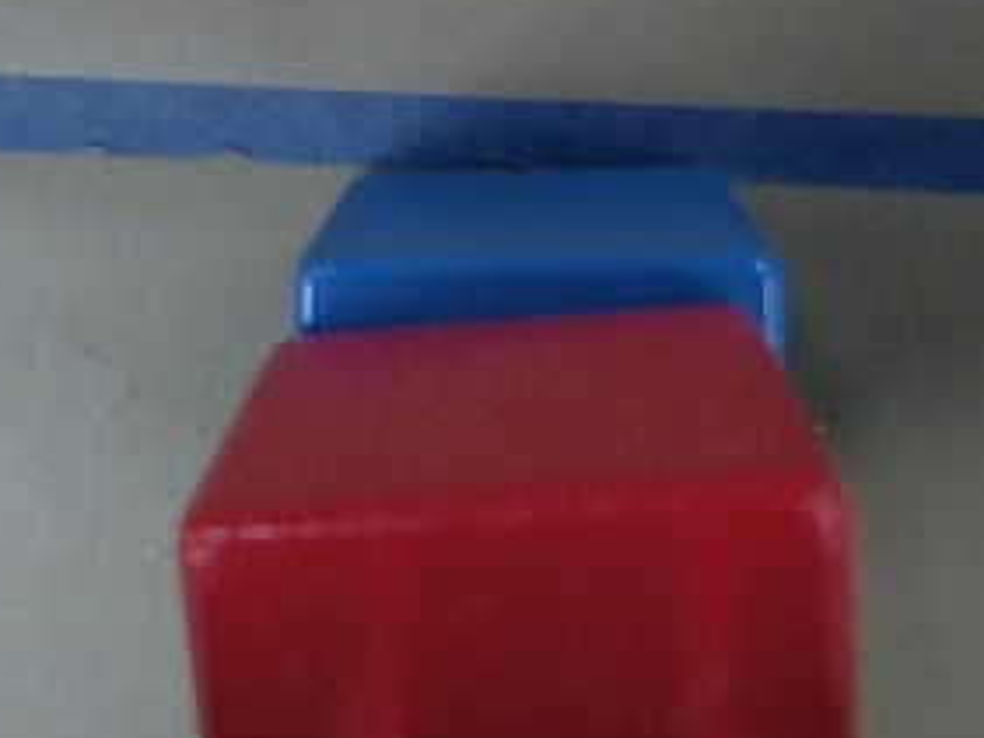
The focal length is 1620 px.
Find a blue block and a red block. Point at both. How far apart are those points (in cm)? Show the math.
Blue block: pixel (418, 243), depth ≈ 17.2 cm
Red block: pixel (520, 571), depth ≈ 12.0 cm
Gap across the image ≈ 2.6 cm
Depth gap = 17.2 - 12.0 = 5.2 cm
Straight-line distance = √(gap across the image² + depth gap²) = √(2.6² + 5.2²) = 5.8 cm
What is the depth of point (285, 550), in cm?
12.1
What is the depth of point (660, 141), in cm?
20.8
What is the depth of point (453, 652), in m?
0.121
